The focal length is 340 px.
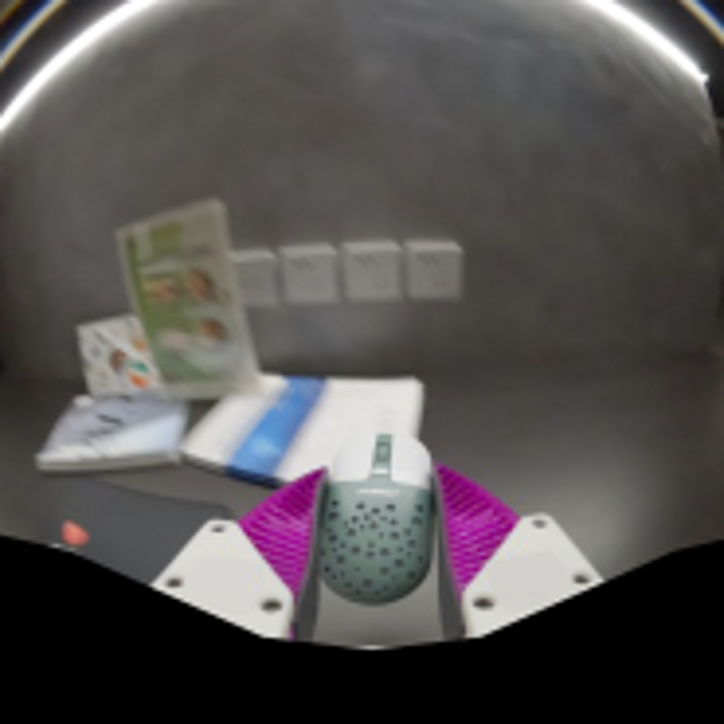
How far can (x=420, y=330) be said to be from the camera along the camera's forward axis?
23.07 inches

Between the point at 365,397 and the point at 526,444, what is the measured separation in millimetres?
245

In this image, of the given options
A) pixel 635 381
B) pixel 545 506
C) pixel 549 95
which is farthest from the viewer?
pixel 635 381

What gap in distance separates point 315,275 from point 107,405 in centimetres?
47.5

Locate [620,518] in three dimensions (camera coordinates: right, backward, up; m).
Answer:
(0.306, -0.286, -0.197)

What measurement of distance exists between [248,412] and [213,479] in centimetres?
12.4

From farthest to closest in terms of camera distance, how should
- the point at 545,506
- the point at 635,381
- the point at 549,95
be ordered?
the point at 635,381
the point at 549,95
the point at 545,506

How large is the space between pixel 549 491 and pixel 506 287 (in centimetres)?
35.1

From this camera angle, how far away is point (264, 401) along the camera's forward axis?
1.686ft

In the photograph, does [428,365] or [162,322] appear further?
[428,365]

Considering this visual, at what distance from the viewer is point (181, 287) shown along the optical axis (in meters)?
0.468

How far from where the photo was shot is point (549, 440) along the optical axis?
43.6 centimetres

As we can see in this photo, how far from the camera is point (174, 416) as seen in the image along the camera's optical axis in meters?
0.497

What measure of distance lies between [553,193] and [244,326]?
1.836 feet

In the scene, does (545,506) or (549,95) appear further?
(549,95)

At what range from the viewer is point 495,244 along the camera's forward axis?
20.32 inches

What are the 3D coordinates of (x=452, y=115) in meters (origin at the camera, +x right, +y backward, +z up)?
(0.138, -0.417, 0.381)

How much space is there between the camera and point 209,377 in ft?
1.763

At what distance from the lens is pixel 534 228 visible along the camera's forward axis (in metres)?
0.500

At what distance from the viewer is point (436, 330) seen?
58.6 centimetres

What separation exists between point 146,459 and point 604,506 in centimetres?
60.6

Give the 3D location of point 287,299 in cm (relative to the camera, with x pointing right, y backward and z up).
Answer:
(-12.5, -55.7, 10.3)
